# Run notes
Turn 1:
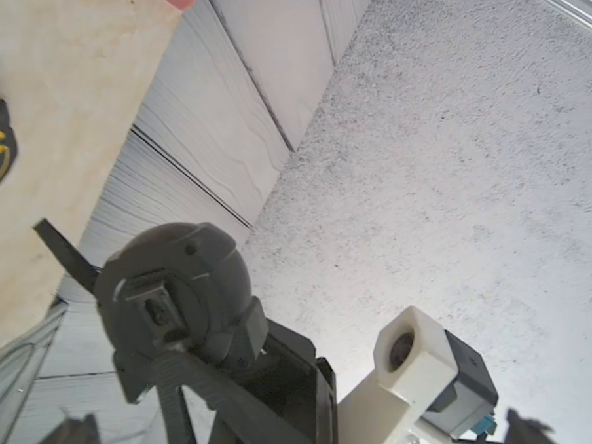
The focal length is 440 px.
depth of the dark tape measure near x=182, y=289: 0.175 m
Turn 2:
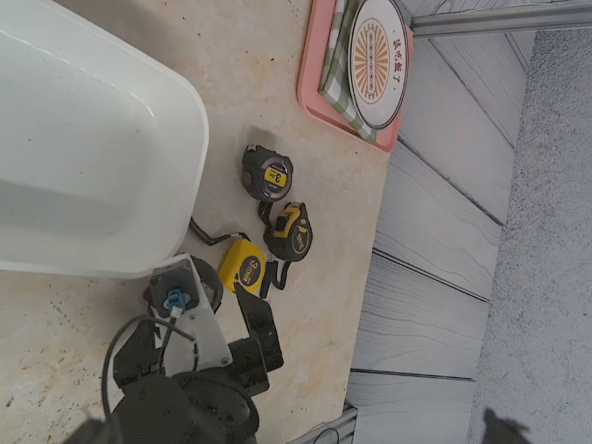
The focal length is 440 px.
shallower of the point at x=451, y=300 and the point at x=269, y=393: the point at x=269, y=393
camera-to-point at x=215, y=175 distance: 0.505 m
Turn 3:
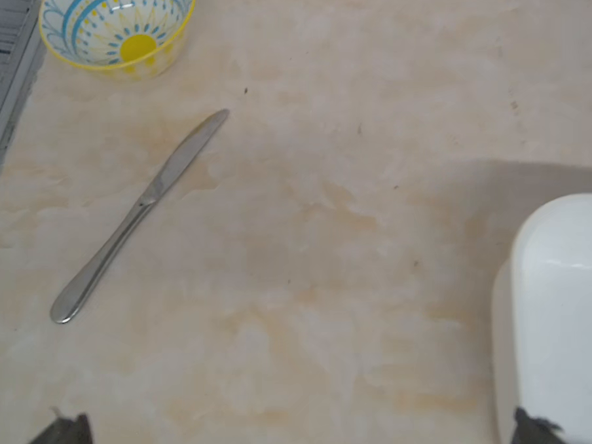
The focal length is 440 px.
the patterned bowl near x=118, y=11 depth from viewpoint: 0.376 m
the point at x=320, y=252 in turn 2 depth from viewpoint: 0.721 m
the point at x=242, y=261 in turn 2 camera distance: 0.522 m
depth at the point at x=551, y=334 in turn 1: 0.641 m
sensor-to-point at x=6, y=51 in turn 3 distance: 0.418 m
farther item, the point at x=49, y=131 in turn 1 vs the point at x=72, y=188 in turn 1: the point at x=72, y=188 in turn 1
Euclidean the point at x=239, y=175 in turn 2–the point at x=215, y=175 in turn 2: 0.040 m
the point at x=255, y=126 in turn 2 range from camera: 0.544 m
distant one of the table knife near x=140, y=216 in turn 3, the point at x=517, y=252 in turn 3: the table knife near x=140, y=216 in turn 3
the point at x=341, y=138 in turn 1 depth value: 0.619 m
